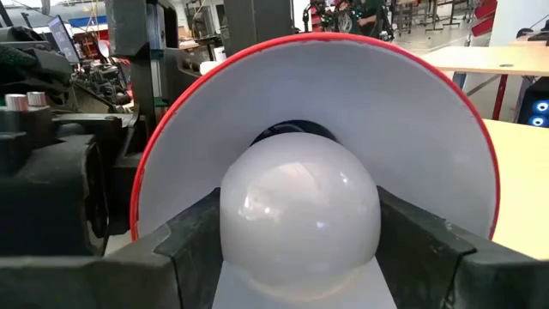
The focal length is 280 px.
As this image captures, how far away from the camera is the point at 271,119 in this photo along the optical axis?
102 mm

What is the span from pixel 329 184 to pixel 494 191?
0.062 m

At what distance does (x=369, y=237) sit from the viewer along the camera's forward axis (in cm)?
8.3

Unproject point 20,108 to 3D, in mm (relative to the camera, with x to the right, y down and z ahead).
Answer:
(-85, -15, 92)

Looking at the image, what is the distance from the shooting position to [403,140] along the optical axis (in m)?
0.101

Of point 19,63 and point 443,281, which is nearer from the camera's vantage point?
point 443,281

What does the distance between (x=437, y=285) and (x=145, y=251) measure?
0.068 m

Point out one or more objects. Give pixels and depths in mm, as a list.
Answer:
- lightbulb (299, 202): 78 mm

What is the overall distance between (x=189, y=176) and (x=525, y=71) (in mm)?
1945

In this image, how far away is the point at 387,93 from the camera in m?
0.094

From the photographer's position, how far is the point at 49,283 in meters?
0.034

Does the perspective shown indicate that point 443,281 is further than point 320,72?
No

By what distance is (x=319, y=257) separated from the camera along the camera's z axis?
0.253 ft

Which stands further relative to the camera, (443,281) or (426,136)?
(426,136)

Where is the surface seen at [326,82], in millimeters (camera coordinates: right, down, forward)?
(18, -24, 94)

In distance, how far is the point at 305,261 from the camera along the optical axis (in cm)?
7.7

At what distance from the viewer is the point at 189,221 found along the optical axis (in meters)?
0.074

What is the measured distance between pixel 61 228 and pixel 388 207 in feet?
0.353
